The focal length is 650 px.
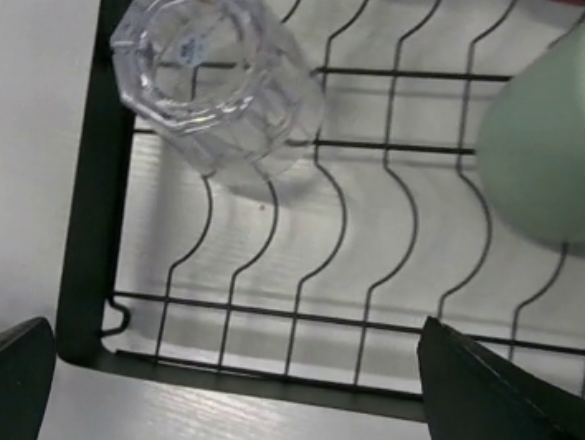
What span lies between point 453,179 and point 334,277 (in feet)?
0.26

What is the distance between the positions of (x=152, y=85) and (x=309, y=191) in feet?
0.38

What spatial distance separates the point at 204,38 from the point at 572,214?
15.9 cm

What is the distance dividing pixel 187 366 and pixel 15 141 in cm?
17.6

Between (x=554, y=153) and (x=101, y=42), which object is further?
(x=101, y=42)

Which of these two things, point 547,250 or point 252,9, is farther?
point 547,250

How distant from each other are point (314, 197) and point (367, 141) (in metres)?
0.04

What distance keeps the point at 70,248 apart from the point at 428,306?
18.2 cm

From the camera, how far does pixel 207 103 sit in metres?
0.26

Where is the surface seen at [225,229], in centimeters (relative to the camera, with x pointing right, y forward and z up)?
(-3.7, 35.7, -0.5)

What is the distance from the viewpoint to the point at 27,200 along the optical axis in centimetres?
39.0

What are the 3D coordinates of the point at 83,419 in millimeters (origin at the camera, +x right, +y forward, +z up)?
(-124, 374, -118)

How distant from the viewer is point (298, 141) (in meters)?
0.34

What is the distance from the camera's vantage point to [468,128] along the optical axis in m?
0.34

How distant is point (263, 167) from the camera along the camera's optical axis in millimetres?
330

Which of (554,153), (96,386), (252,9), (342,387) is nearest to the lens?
(554,153)

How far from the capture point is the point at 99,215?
332 mm

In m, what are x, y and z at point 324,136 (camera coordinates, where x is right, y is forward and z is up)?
(0.017, 0.352, 0.044)

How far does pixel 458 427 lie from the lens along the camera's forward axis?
0.12 m

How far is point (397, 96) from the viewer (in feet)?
1.14

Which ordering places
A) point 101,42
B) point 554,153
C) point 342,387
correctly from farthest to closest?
point 342,387 → point 101,42 → point 554,153

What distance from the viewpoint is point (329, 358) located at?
345 millimetres
